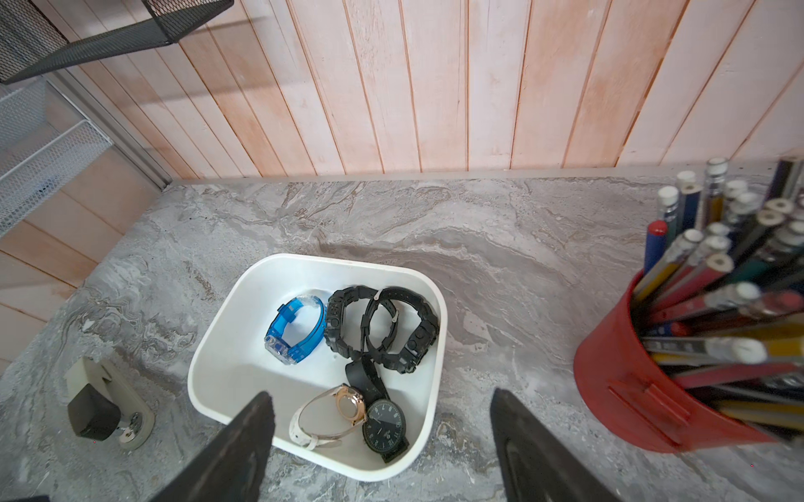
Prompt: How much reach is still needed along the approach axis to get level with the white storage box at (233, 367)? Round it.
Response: 16 cm.

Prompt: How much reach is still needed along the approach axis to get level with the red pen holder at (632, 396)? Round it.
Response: 6 cm.

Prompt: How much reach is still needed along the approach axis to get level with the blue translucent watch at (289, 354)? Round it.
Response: 16 cm.

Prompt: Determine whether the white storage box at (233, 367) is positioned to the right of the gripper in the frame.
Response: No.

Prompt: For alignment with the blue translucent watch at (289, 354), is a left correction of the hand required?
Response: Yes.

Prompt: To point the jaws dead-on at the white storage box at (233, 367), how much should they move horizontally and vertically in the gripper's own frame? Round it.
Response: Left by 17 cm / down by 16 cm.

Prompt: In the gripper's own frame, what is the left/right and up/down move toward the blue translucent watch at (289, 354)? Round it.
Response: Left by 11 cm / down by 14 cm.

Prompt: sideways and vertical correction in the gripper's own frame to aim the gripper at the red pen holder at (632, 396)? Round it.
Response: Right by 16 cm / down by 7 cm.

